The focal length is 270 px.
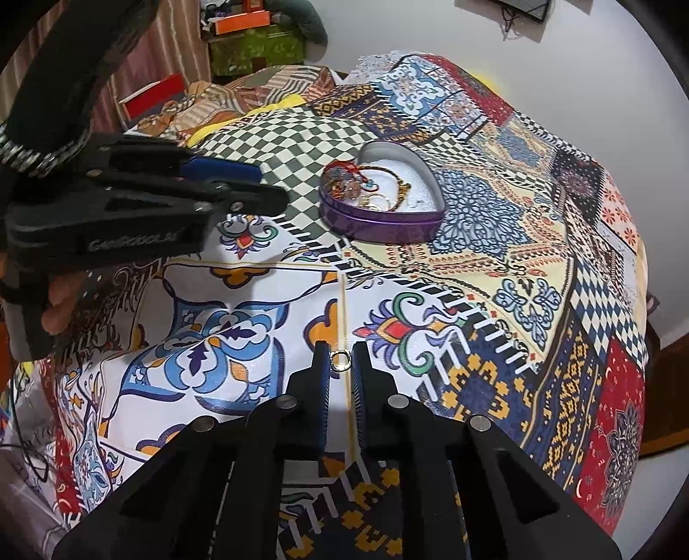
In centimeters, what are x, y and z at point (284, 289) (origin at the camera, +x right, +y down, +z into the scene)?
(-3.4, 0.3, 17.3)

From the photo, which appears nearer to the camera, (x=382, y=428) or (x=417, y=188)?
(x=382, y=428)

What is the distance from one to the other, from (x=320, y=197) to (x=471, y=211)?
138 millimetres

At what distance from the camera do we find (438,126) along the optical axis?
37.3 cm

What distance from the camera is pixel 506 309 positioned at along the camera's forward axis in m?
0.14

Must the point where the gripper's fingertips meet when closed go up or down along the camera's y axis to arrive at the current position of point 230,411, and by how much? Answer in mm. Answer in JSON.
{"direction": "down", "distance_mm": 18}

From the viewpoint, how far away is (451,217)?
0.713 feet

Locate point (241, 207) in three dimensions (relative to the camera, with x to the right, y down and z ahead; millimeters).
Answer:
(-46, -37, 120)

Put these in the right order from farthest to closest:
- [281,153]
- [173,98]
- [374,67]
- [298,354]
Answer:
[173,98] > [374,67] > [281,153] > [298,354]

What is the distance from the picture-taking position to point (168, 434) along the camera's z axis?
0.08 metres

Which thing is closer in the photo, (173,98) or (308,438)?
(308,438)

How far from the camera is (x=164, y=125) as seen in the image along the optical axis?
0.56 m

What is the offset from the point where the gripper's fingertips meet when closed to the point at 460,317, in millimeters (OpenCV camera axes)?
(66, -19, 4)

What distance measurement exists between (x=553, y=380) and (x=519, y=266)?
8.8cm

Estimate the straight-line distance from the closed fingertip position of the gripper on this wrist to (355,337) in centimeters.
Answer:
1.4

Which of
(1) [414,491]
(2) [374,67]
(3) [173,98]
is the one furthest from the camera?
(3) [173,98]

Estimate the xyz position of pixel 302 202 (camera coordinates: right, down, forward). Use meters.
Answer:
(-0.029, -0.073, 0.227)

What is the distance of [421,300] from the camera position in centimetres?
14.0

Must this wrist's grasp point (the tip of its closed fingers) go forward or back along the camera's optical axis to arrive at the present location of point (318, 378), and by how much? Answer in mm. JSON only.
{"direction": "back", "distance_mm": 36}

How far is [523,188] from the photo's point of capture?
0.25 metres

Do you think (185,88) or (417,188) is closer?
(417,188)

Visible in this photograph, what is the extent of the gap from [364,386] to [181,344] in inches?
3.95

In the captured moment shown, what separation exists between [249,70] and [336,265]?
4.906ft

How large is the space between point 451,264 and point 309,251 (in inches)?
4.18

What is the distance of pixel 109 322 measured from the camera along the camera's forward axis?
0.478 ft

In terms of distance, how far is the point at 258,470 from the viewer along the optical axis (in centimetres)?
5.1

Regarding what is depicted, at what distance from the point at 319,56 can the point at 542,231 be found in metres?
1.70
